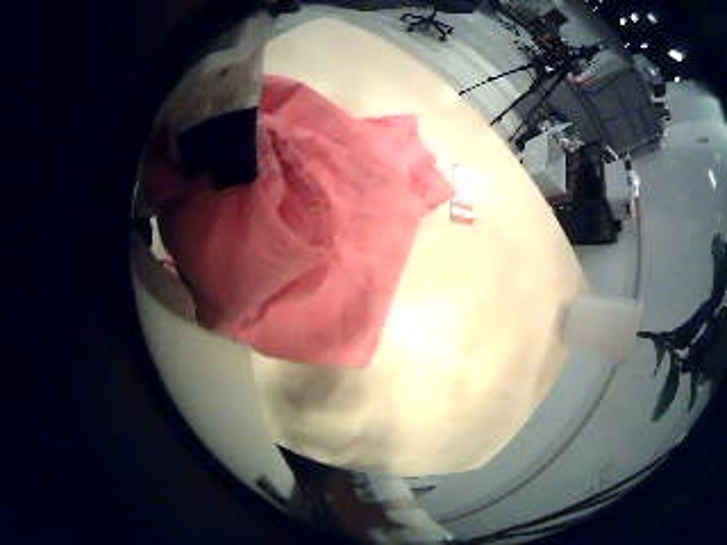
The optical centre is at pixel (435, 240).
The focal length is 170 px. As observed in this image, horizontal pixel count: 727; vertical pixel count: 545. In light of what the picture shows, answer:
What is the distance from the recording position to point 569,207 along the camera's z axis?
889 millimetres

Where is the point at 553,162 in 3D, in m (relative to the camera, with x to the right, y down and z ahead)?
(0.999, -0.662, 1.193)

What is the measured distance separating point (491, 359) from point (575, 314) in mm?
288

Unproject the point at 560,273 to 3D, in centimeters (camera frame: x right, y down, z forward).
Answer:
(31.5, 8.6, 36.9)

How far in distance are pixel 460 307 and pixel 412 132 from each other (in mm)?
266

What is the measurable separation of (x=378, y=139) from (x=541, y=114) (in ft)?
6.310

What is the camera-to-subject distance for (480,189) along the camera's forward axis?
10.80 inches

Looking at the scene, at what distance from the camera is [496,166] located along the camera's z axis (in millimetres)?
294

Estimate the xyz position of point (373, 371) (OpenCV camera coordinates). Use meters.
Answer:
(-0.085, 0.180, 0.188)

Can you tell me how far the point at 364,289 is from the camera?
0.591 ft

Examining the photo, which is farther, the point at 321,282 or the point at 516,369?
the point at 516,369

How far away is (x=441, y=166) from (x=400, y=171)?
0.075 meters

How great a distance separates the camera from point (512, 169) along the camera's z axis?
313 millimetres

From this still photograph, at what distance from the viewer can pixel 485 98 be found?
4.473 ft

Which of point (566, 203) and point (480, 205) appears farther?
point (566, 203)

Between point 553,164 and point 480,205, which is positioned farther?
point 553,164

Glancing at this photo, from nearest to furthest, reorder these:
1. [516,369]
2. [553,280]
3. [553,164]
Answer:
[516,369] < [553,280] < [553,164]

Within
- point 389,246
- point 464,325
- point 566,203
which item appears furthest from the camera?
point 566,203

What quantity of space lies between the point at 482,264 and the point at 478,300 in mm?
59

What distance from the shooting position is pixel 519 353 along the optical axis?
30.0 centimetres

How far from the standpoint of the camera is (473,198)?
0.267 metres

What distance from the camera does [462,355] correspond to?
0.244 m

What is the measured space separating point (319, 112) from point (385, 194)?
0.136 metres
